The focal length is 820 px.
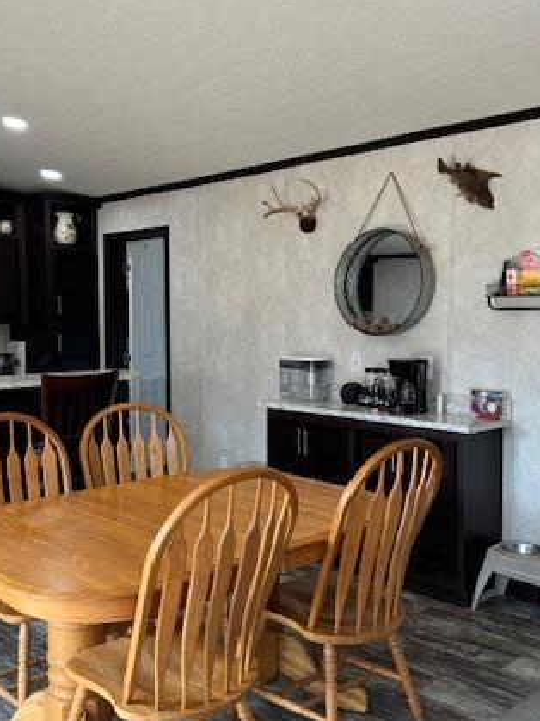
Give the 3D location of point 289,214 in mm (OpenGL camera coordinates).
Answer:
(125, 937, -5230)

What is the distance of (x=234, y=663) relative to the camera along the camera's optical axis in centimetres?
204

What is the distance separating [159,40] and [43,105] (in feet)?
4.28

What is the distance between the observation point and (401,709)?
2888 mm

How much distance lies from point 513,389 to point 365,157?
161cm

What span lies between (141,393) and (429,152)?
3.16 m

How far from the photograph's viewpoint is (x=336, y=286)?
4.91 metres

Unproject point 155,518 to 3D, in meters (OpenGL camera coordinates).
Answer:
(-0.36, -0.50, -2.57)

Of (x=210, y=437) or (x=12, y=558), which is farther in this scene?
(x=210, y=437)

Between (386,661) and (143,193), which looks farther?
(143,193)

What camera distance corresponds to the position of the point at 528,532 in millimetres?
4115

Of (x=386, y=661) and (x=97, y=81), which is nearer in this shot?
(x=386, y=661)

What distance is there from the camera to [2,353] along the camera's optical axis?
6.90 meters

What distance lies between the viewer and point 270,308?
5403mm

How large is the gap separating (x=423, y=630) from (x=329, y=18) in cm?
260

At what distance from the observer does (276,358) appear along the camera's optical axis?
5.38 m

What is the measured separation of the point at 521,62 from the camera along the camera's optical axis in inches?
136

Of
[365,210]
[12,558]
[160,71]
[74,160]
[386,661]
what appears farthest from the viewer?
[74,160]

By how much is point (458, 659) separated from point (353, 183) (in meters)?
2.73

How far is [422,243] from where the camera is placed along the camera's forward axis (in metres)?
4.50

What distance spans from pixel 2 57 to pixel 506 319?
279 cm

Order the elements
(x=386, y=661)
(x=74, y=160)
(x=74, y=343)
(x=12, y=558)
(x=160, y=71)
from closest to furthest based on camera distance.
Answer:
(x=12, y=558) < (x=386, y=661) < (x=160, y=71) < (x=74, y=160) < (x=74, y=343)

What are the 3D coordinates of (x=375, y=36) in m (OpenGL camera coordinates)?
(0.43, 1.31, -3.31)
